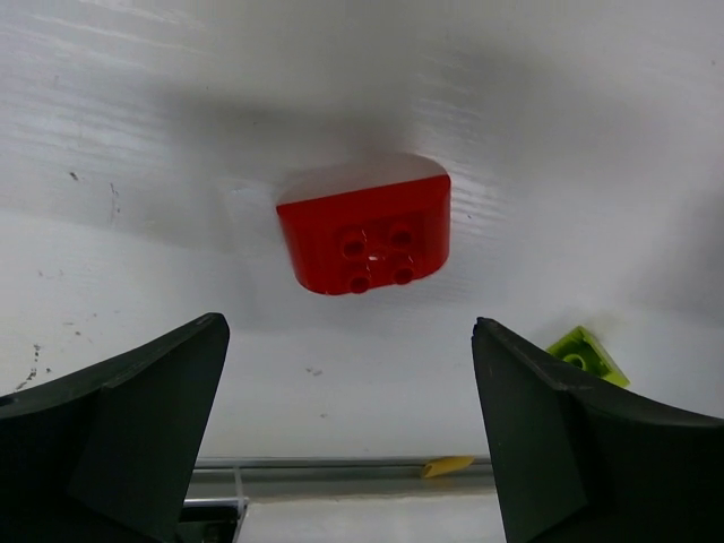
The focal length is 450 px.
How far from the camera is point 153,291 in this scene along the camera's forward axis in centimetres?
17.1

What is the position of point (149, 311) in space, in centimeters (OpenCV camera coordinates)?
(-8.5, 1.4, 17.7)

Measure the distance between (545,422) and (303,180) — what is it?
0.347ft

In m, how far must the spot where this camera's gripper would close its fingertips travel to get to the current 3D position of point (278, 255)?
0.04

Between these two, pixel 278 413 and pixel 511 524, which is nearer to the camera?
pixel 511 524

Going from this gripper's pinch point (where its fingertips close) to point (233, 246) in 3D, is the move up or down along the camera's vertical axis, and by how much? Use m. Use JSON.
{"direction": "up", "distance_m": 0.028}

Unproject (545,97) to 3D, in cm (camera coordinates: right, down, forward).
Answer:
(6.1, -5.9, 14.7)

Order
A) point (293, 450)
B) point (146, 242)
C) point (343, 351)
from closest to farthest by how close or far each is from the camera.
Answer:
point (146, 242), point (343, 351), point (293, 450)

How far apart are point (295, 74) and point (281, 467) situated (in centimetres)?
23.2

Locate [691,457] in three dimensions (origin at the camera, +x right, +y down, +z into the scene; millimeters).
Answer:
(36, 20, 48)

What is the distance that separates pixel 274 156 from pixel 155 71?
4.1 cm

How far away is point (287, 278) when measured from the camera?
0.18 m

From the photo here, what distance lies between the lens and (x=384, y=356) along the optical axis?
0.22 metres

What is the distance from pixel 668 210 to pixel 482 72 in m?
0.11

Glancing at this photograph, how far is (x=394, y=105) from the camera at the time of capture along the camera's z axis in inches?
5.52

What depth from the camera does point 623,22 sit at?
5.33 inches

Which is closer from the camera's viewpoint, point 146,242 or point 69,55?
point 69,55

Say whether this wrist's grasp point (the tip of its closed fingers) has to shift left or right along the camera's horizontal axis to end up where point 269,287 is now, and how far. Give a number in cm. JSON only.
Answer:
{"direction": "left", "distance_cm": 3.1}

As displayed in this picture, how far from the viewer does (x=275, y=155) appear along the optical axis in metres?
0.14

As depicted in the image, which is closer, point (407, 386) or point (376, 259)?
point (376, 259)

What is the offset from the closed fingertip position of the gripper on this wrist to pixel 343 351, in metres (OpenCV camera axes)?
(-0.003, 0.019, 0.063)

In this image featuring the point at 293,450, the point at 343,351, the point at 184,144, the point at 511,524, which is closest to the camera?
the point at 511,524

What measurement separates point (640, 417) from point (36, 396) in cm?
10.1

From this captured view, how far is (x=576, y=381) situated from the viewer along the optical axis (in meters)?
0.09

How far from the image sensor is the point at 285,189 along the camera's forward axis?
0.502 feet

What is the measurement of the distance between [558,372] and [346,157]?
0.09 metres

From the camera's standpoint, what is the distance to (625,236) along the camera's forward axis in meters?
0.20
